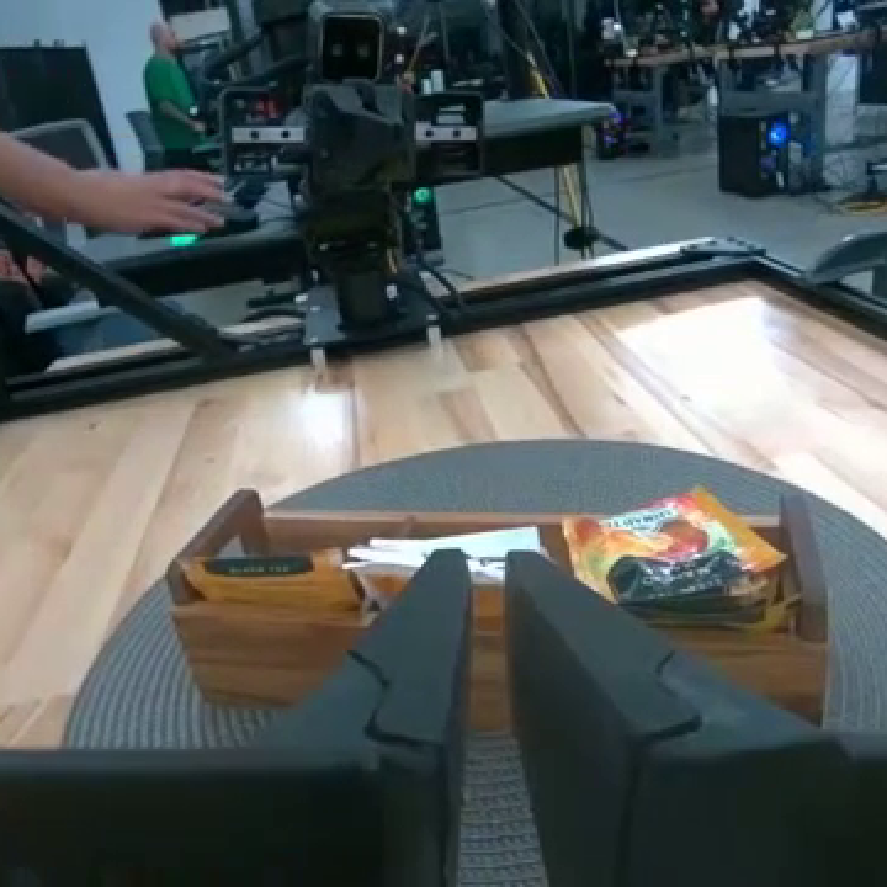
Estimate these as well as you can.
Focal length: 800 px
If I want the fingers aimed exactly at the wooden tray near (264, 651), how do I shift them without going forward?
Left 0.071 m and down 0.131 m
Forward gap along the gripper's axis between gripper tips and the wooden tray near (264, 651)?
Approx. 0.172 m
